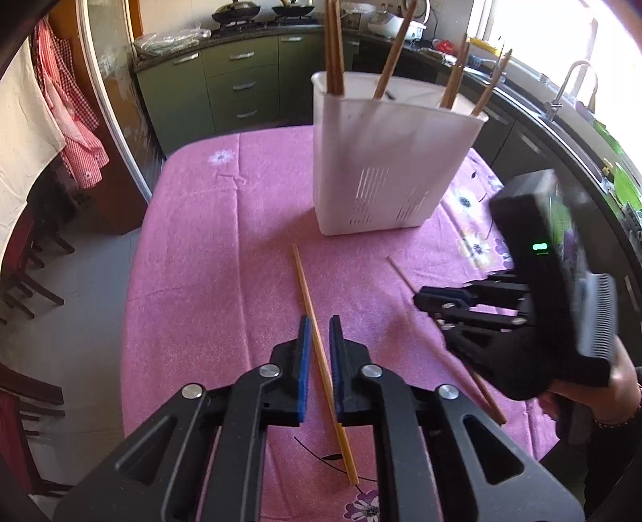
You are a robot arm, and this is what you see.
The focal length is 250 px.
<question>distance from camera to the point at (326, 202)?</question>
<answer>The point at (326, 202) sits about 22.0 centimeters away.</answer>
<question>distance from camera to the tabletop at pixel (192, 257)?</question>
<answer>The tabletop at pixel (192, 257) sits about 24.8 centimeters away.</answer>
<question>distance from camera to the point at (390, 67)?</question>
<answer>The point at (390, 67) sits about 10.8 centimeters away.</answer>
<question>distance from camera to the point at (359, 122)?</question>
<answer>The point at (359, 122) sits about 14.6 centimeters away.</answer>
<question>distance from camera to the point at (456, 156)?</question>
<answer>The point at (456, 156) sits about 18.3 centimeters away.</answer>
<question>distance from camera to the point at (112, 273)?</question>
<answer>The point at (112, 273) sits about 99.3 centimeters away.</answer>
